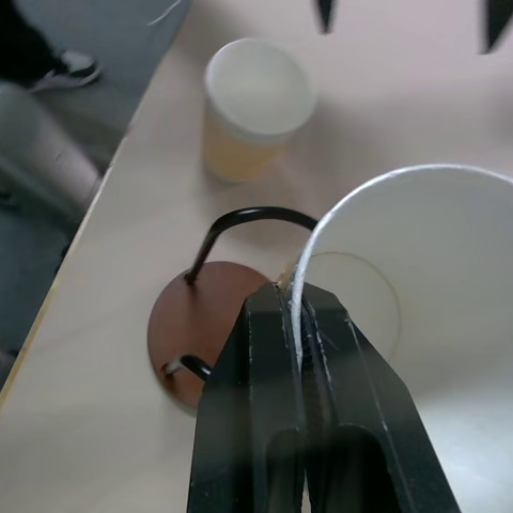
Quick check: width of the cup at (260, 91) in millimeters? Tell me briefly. 90 millimeters or so.
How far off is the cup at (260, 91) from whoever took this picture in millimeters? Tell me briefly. Depth: 274 millimeters.
